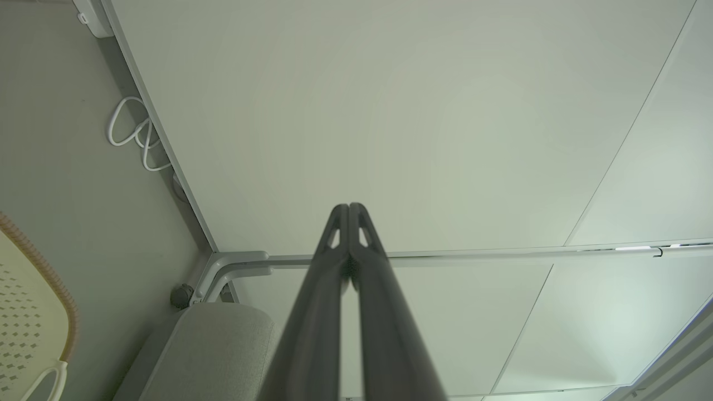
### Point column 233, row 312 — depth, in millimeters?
666 mm.

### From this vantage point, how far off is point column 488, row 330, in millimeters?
Looks like 1054 mm.

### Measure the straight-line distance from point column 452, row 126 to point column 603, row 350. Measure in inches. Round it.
Roughly 52 in.

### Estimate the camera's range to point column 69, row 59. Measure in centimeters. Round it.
I'd say 50 cm.

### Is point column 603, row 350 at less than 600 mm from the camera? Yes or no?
No

